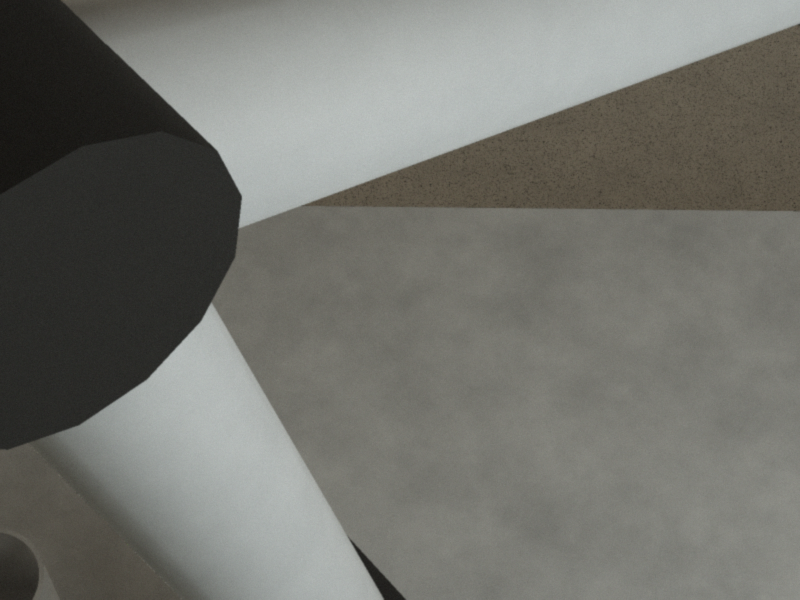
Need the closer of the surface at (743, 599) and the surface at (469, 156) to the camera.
The surface at (743, 599)

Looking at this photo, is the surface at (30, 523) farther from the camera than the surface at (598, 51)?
Yes

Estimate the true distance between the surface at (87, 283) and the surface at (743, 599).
Around 75.4 centimeters

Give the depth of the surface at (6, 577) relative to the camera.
Around 101.6 centimeters

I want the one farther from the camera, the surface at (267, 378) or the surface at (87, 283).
The surface at (267, 378)

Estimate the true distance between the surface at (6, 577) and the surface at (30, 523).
Around 5.9 centimeters

